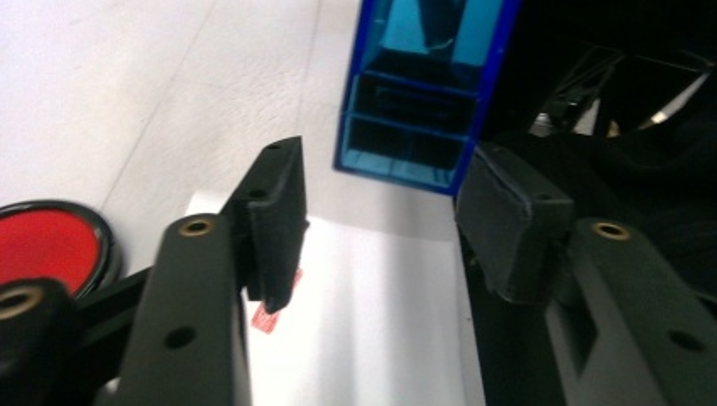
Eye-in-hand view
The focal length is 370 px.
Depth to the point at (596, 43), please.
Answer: It's roughly 0.336 m from the lens.
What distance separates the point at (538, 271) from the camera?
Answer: Depth: 0.086 m.
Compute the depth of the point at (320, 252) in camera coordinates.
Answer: 0.201 m from the camera.
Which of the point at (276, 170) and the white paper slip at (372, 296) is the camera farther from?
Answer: The white paper slip at (372, 296) is further.
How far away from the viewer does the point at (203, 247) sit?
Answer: I'd say 0.071 m.
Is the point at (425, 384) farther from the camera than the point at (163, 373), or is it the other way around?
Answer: That's the point at (425, 384).
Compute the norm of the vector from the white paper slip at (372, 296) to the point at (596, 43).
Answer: Looks like 0.323 m.
